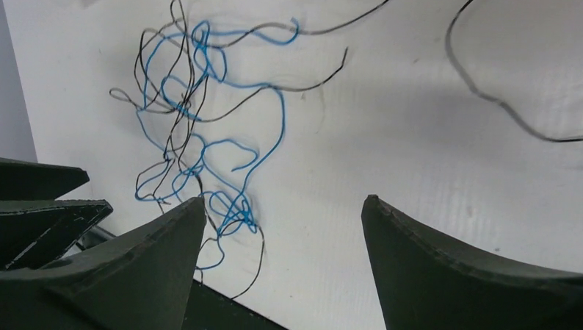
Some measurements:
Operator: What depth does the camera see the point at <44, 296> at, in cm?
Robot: 4.9 centimeters
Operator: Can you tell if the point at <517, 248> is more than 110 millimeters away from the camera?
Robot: yes
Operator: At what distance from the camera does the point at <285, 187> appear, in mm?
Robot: 281 millimeters
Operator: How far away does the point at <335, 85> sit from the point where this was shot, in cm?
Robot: 23.5 centimeters
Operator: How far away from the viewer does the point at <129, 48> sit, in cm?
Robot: 35.0 centimeters
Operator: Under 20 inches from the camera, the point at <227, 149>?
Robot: yes
